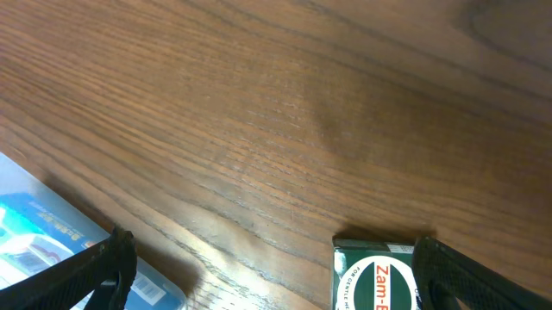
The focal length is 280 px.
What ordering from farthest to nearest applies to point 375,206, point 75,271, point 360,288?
point 375,206 → point 360,288 → point 75,271

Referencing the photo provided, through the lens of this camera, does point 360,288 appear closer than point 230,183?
Yes

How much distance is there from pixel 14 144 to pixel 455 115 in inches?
14.91

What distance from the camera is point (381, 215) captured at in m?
0.205

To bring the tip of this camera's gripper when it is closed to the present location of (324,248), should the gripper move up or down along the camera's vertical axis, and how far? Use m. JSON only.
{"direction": "down", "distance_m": 0.037}

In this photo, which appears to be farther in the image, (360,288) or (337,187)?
(337,187)

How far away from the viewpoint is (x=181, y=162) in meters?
0.232

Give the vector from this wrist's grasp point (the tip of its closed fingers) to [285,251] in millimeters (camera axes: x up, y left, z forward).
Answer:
(-41, -9, 121)

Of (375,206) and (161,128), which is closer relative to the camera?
(375,206)

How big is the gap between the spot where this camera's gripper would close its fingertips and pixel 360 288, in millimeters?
115

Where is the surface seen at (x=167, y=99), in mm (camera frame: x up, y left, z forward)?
(46, 89, 236)

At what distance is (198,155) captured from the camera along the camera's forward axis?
0.754 ft

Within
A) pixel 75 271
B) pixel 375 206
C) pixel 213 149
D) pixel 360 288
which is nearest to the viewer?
pixel 75 271

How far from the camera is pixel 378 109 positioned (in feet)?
0.685

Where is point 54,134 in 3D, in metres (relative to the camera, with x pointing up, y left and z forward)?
(0.017, 0.199, 0.252)

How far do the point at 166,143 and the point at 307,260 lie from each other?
0.148 meters

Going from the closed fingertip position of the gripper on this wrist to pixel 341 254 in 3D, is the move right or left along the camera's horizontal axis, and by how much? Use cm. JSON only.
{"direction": "right", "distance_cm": 4.5}

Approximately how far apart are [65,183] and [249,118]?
0.178 m

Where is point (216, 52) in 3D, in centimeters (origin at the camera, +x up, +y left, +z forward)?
(8.4, 4.8, 23.1)

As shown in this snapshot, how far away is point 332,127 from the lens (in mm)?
214

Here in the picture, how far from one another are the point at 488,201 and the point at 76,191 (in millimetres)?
330

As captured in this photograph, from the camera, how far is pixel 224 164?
22.6 centimetres

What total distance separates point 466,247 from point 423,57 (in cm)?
14.0

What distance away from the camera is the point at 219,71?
0.230 meters

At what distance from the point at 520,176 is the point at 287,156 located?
0.163 metres

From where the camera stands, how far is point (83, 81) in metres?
0.250

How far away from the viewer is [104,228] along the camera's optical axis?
24.1 centimetres
